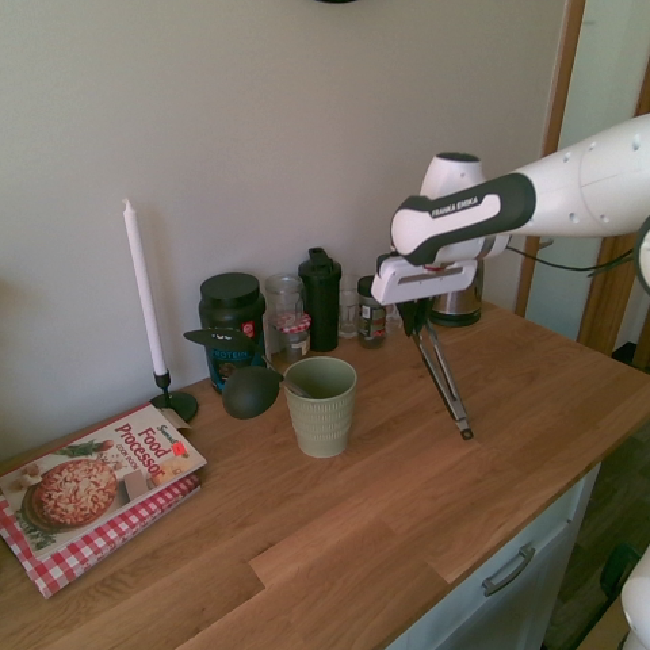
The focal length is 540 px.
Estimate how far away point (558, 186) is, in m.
0.56
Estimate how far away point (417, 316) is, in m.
1.00
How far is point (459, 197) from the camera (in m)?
0.66
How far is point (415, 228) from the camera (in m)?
0.73
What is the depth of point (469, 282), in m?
0.98
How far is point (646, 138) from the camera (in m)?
0.47
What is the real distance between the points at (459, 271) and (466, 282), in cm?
3.3
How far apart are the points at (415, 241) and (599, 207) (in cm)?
25.4
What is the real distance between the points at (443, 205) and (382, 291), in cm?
24.9
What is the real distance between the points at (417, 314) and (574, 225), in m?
0.44
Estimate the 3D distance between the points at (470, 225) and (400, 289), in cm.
28.2
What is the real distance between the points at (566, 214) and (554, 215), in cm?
1.3
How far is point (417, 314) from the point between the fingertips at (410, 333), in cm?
5.5
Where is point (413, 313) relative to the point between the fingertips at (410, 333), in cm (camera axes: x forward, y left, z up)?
-4.9, 0.3, 3.8
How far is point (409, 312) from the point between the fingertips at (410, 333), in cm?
6.5
